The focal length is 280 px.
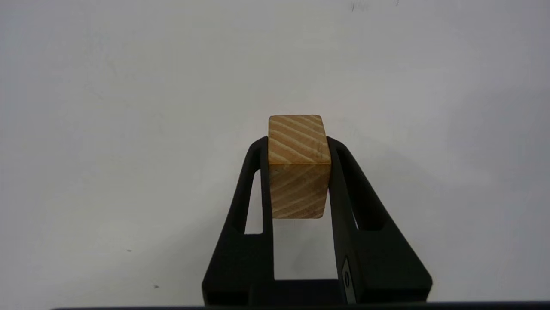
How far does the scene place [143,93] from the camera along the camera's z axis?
0.537 feet

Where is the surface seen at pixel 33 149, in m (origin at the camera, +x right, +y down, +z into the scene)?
(-0.144, -0.006, 0.161)

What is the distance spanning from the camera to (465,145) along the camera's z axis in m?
0.16

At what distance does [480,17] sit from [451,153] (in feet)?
0.28

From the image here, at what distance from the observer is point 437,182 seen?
154 millimetres

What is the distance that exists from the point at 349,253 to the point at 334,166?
3.8 cm

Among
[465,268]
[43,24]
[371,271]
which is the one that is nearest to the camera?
[371,271]

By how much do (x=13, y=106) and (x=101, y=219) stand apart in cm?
8.8

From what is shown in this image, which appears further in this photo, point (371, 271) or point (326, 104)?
point (326, 104)

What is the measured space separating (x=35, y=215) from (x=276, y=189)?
145 mm

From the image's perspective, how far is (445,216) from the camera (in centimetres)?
15.2

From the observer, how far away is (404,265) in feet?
0.22

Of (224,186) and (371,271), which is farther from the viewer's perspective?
(224,186)

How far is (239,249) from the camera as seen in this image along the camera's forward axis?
0.07 m

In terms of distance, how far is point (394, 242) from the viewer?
74 millimetres

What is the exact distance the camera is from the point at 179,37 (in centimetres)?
16.7

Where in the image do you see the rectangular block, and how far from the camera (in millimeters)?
[299,165], 111 millimeters

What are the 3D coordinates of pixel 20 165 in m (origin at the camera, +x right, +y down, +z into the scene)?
(-0.151, 0.004, 0.160)
